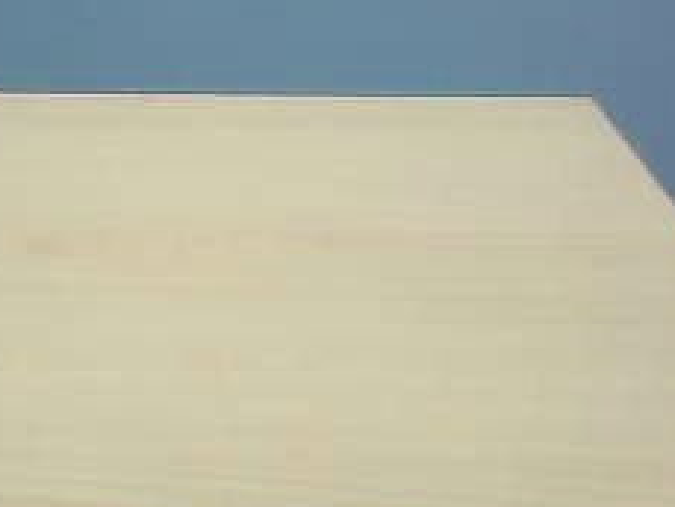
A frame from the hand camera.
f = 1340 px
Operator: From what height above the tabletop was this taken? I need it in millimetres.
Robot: Approximately 240 millimeters.
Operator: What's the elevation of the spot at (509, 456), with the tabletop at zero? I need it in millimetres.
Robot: Approximately 0 millimeters.
